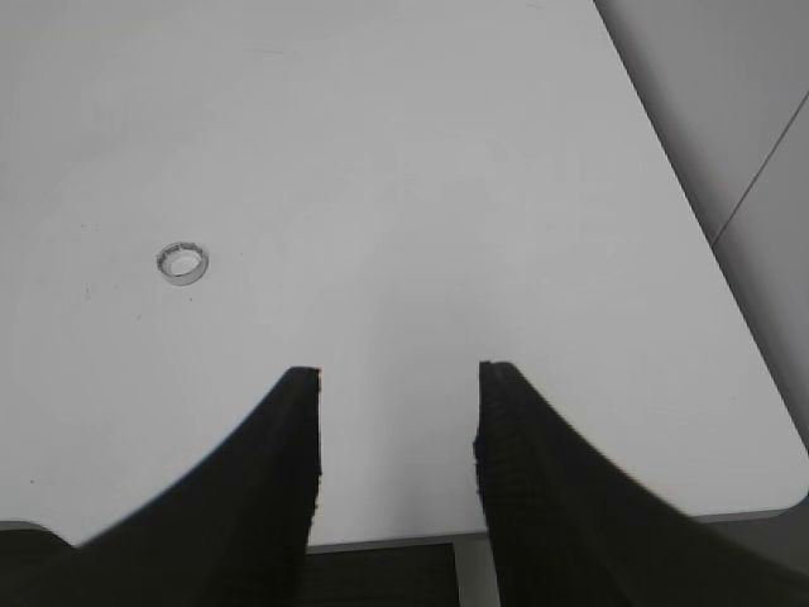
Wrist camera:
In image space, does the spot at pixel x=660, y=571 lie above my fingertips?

no

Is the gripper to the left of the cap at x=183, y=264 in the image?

no

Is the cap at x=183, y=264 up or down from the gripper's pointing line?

down

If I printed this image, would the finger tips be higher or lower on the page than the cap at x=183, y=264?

lower

